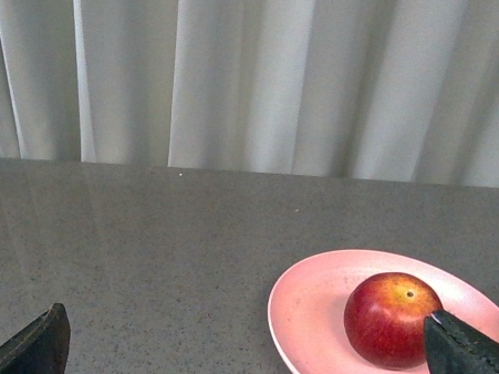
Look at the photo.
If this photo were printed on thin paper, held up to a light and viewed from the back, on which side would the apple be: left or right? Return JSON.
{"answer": "left"}
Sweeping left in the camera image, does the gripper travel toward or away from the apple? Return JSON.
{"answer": "away from"}
